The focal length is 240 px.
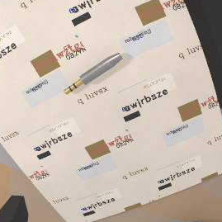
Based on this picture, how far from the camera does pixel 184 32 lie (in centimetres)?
14.3

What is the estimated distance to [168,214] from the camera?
0.23 m

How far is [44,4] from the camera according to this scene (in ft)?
0.44

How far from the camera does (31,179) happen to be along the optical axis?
18.7 cm

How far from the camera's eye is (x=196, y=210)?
0.740ft

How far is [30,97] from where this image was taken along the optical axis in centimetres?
15.8

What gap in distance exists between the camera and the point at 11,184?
0.20 m

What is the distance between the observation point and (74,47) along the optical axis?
14.5 cm
